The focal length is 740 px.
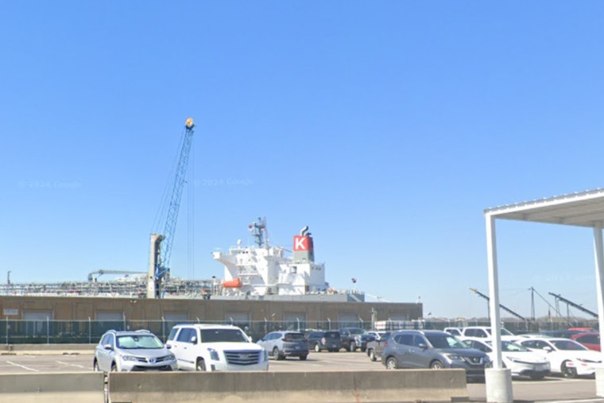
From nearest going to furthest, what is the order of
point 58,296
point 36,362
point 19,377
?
1. point 19,377
2. point 36,362
3. point 58,296

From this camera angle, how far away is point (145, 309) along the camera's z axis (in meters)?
59.8

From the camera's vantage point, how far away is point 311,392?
1606cm

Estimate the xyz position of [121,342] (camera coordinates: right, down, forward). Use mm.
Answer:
(-4937, 3841, 20281)

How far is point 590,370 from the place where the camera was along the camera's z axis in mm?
24672

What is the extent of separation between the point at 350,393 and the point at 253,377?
2269 mm

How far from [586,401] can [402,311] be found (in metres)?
58.4

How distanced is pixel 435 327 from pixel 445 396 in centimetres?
4117

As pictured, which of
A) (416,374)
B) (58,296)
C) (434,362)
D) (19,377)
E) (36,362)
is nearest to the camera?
(19,377)

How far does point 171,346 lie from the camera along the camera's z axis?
22.3m

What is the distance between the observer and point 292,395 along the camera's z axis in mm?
15844

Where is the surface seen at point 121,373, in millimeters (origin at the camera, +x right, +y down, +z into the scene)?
(-3594, 3413, 14766)

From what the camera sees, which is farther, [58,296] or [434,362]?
[58,296]

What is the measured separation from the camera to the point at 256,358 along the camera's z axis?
20625 millimetres

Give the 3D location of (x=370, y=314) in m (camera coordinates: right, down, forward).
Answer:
(6.62, 10.86, 71.50)

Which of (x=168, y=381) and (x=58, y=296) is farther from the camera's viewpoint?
(x=58, y=296)

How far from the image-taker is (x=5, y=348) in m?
46.2

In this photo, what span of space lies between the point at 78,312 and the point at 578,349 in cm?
4160

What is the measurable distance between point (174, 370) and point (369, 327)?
157 feet

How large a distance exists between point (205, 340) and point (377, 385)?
638 centimetres

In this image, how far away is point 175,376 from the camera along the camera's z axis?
49.5ft

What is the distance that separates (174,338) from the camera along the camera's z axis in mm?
22609

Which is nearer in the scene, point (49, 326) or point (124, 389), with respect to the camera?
point (124, 389)
